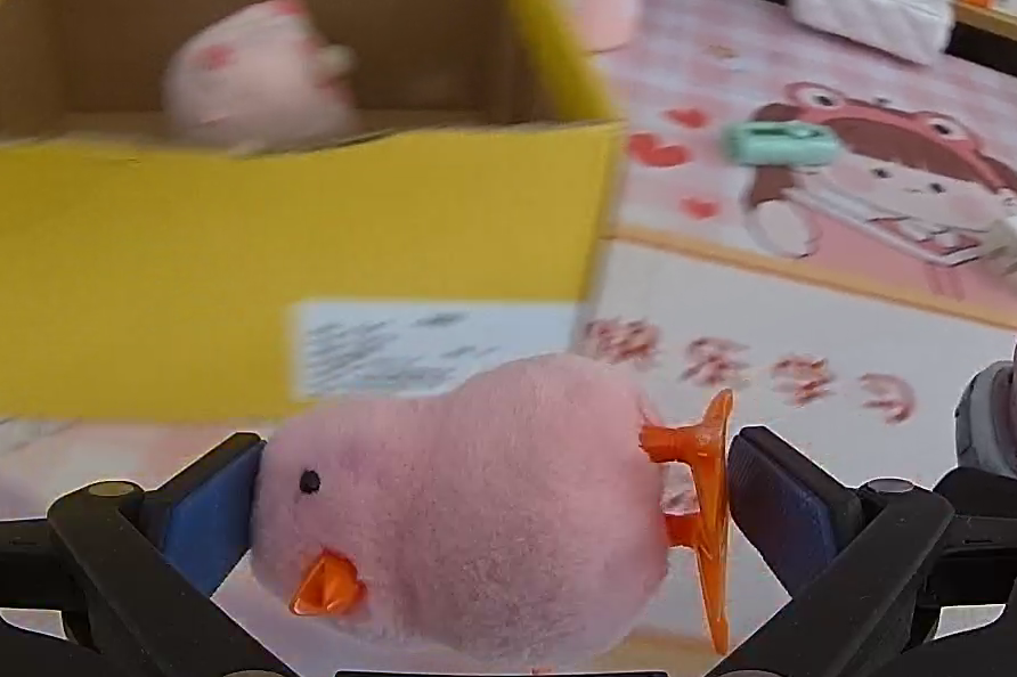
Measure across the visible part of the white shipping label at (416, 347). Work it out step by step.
Actual size ≈ 8.8 cm
Endpoints: (295, 350), (569, 345)
Size in pixels = sqrt((569 - 295)^2 + (350 - 345)^2) = 274 px
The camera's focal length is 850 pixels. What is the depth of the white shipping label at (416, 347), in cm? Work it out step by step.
Distance = focal length * actual size / size in pixels = 850 * 8.8 / 274 = 27.3 cm
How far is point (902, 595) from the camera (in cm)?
7.2
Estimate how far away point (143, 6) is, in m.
0.384
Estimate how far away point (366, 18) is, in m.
0.408
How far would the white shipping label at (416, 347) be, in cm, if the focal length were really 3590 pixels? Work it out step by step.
Distance = focal length * actual size / size in pixels = 3590 * 8.8 / 274 = 115.3 cm
